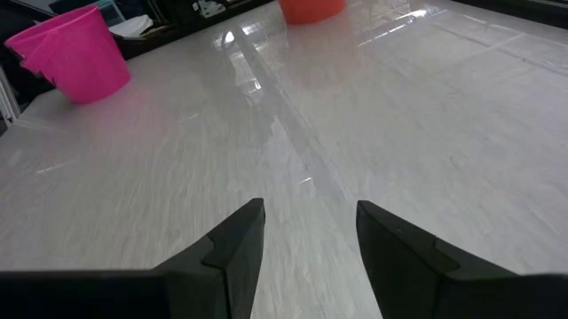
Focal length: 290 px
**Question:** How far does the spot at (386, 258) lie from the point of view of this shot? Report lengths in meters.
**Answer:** 0.081m

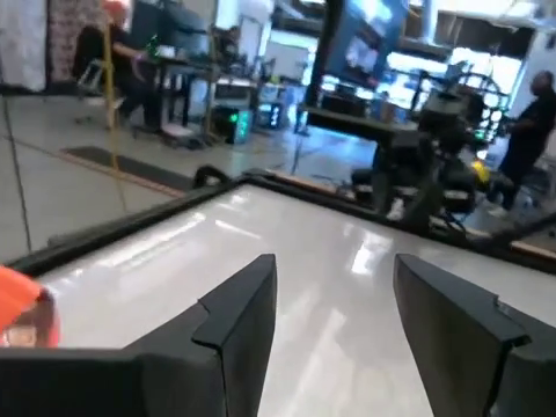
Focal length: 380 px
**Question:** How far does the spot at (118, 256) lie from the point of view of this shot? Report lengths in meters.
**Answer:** 0.449m

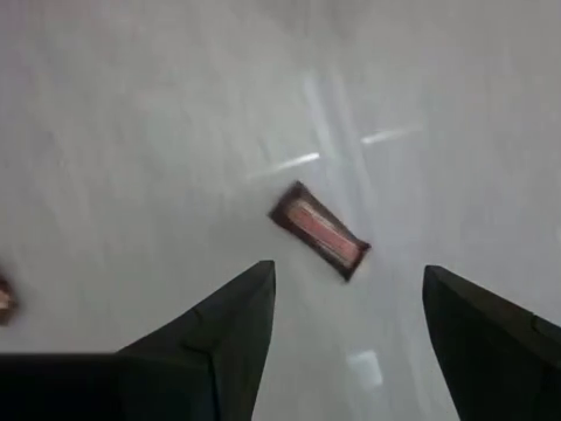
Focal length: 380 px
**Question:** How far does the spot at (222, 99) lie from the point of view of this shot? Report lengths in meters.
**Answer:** 0.318m

